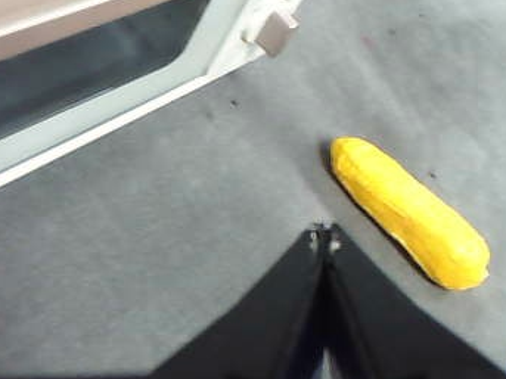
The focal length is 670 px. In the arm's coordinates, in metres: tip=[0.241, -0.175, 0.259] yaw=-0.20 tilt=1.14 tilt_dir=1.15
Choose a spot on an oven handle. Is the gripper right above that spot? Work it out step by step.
Oven handle: pixel (19, 8)
Spot straight below the gripper: below the image
Offset right in the image ≈ -0.075 m
Offset up in the image ≈ 0.091 m
Image right, in the arm's axes = (cos(yaw), sin(yaw)) = (cos(-0.20), sin(-0.20)) = (0.980, -0.199)
Image up, in the arm's axes = (-sin(yaw), cos(yaw)) = (0.199, 0.980)
Move = offset right * image right + offset up * image up = -0.075 * (0.980, -0.199) + 0.091 * (0.199, 0.980) = (-0.055, 0.104) m
Goal = tip + move = (0.241, -0.175) + (-0.055, 0.104) = (0.186, -0.071) m
Distance to move = sqrt((-0.055)^2 + 0.104^2) = 0.118 m
Lined up (within 0.02 m)? 0.118 >= 0.02, so no
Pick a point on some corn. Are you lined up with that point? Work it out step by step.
Corn: pixel (409, 213)
Spot straight below the gripper: below the image
Offset right in the image ≈ 0.159 m
Offset up in the image ≈ 0.184 m
Image right, in the arm's axes = (cos(yaw), sin(yaw)) = (cos(-0.20), sin(-0.20)) = (0.980, -0.199)
Image up, in the arm's axes = (-sin(yaw), cos(yaw)) = (0.199, 0.980)
Move = offset right * image right + offset up * image up = 0.159 * (0.980, -0.199) + 0.184 * (0.199, 0.980) = (0.192, 0.149) m
Goal = tip + move = (0.241, -0.175) + (0.192, 0.149) = (0.433, -0.026) m
Distance to move = sqrt(0.192^2 + 0.149^2) = 0.243 m
Lined up (within 0.02 m)? 0.243 >= 0.02, so no
